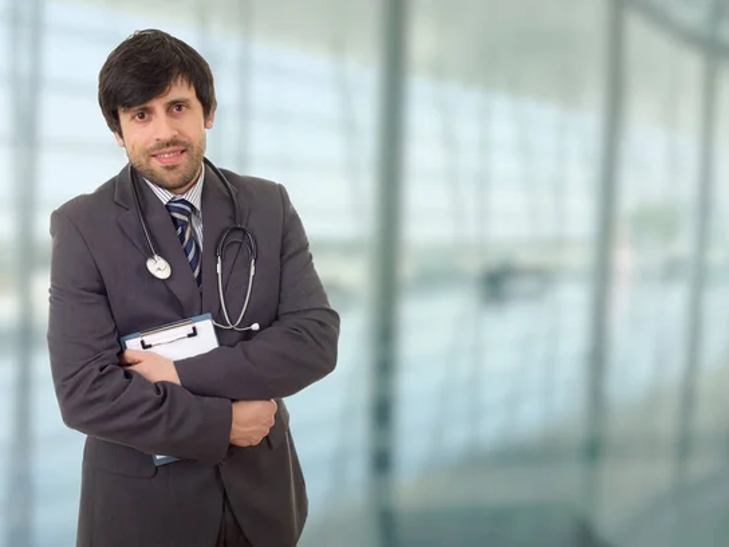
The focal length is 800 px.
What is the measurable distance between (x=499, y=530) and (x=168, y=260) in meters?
2.41

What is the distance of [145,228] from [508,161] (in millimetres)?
2833

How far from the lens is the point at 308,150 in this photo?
138 inches

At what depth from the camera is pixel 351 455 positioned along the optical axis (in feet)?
11.4

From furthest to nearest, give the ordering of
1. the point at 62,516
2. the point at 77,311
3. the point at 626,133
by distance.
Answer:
the point at 626,133 > the point at 62,516 > the point at 77,311

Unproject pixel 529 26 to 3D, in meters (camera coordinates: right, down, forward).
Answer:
(0.83, -1.24, 3.97)

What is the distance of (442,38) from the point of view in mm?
3800

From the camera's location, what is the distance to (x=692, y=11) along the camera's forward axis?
4.24 m

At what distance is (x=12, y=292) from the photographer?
9.28 feet

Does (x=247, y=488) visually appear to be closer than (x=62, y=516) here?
Yes

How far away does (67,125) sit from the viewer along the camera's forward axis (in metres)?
2.84

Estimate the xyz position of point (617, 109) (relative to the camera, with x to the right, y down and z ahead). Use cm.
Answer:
(132, -85, 413)

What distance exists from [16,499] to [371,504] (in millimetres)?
1386

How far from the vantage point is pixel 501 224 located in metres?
3.99

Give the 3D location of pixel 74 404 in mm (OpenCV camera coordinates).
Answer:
(-500, 225, 1378)

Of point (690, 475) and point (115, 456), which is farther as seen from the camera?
point (690, 475)

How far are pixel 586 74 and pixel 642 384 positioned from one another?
5.38 feet

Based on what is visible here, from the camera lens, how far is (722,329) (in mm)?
4392

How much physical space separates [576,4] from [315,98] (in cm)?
150

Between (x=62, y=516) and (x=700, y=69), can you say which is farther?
(x=700, y=69)

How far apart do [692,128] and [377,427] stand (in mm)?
2369

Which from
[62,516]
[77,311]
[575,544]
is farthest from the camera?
[575,544]

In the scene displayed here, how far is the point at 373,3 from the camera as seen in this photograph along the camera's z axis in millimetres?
3627
